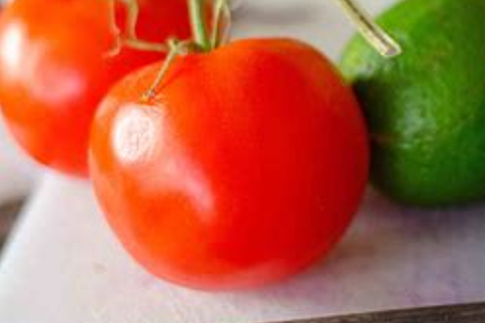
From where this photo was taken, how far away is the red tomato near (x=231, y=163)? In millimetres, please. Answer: Approx. 457 millimetres
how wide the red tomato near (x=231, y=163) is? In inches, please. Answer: Approx. 2.6 inches
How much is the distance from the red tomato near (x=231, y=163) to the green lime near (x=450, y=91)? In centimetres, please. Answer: Approx. 6.2 centimetres
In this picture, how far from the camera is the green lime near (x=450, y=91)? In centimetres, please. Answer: Approx. 48.6 centimetres
